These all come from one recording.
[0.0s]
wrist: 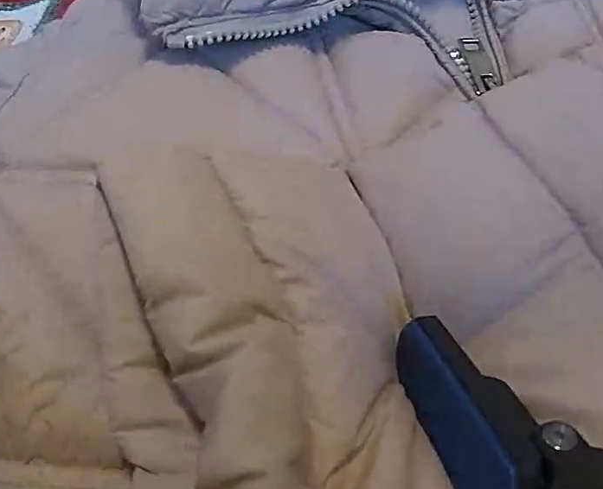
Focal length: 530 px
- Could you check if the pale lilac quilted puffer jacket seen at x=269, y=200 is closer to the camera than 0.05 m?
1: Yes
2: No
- 2
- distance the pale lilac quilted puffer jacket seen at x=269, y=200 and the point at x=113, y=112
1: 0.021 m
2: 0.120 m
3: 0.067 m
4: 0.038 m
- 3
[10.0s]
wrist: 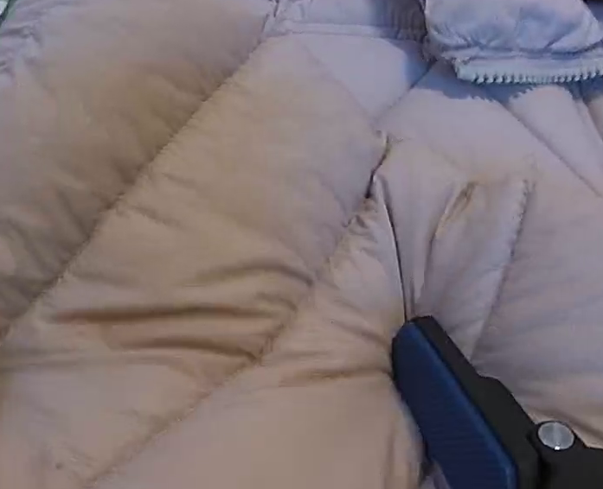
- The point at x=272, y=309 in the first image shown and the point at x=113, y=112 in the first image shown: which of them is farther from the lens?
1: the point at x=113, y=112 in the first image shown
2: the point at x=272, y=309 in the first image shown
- 1
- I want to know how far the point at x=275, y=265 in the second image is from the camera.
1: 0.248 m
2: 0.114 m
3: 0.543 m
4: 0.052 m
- 2
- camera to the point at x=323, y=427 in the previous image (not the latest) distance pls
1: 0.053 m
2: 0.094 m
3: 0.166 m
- 2
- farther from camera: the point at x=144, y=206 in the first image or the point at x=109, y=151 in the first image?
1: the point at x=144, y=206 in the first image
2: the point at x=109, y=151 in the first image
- 2
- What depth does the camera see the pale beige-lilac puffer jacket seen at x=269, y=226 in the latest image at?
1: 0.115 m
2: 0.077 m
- 1
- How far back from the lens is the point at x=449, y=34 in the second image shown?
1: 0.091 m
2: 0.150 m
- 2
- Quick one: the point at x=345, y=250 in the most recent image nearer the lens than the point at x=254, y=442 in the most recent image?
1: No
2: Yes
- 1
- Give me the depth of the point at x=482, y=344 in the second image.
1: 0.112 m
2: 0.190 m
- 1
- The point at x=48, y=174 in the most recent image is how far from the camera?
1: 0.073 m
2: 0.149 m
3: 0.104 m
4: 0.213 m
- 3
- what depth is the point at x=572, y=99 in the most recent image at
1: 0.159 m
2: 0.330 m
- 1
